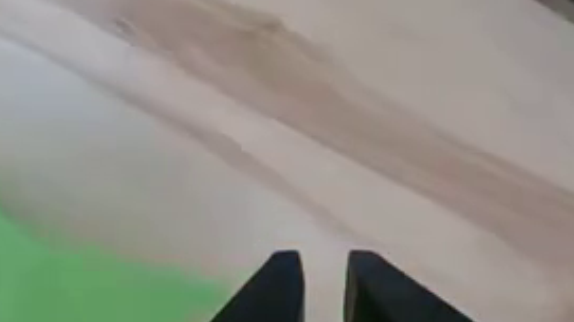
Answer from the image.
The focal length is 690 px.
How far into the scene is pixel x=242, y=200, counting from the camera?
23.8 centimetres
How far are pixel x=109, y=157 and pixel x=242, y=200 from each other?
4.7 centimetres
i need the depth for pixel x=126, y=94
23.0 centimetres
